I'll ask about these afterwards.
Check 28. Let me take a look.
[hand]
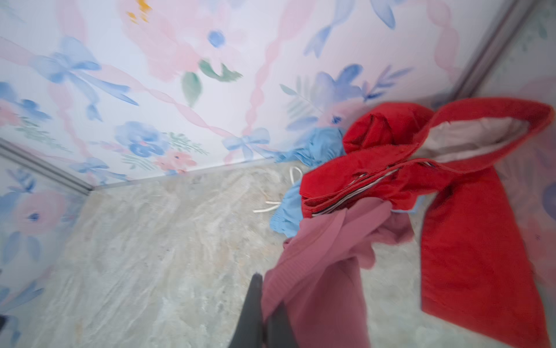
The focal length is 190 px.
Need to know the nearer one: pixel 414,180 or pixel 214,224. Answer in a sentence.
Checking pixel 414,180 against pixel 214,224, the one with less depth is pixel 414,180.
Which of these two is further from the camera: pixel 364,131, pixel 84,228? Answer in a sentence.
Out of pixel 364,131 and pixel 84,228, the one further from the camera is pixel 84,228.
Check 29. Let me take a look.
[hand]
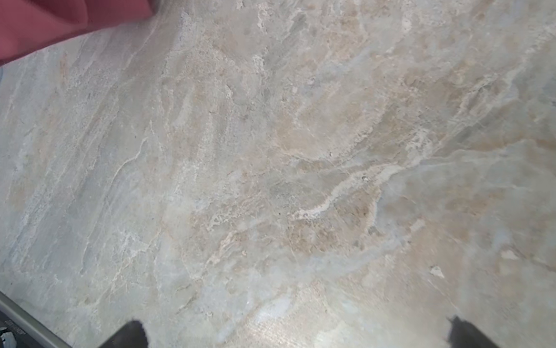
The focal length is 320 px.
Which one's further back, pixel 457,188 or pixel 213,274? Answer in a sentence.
Of pixel 457,188 and pixel 213,274, the one farther from the camera is pixel 213,274.
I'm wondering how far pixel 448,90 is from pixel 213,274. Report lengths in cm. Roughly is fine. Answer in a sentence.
distance from pixel 213,274 to pixel 448,90 is roughly 24 centimeters
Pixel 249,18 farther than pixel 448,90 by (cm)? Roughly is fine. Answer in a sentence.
The depth of pixel 249,18 minus the depth of pixel 448,90 comes out to 10 centimeters.
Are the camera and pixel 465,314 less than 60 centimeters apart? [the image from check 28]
Yes
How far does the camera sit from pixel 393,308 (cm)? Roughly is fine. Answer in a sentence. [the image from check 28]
The distance from the camera to pixel 393,308 is 36 centimeters.
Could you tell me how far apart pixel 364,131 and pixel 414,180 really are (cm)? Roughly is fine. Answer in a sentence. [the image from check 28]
Going straight from pixel 364,131 to pixel 414,180 covers 13 centimeters.
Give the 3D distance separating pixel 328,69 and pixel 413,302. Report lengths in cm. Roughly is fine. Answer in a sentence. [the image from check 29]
The real-world distance between pixel 328,69 and pixel 413,302 is approximately 18 centimeters.
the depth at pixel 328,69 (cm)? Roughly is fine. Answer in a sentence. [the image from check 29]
The distance from the camera to pixel 328,69 is 26 centimeters.
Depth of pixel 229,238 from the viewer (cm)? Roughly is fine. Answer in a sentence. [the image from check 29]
The scene depth at pixel 229,238 is 30 centimeters.
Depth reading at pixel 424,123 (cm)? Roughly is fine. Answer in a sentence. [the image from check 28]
The photo places pixel 424,123 at a depth of 39 centimeters.
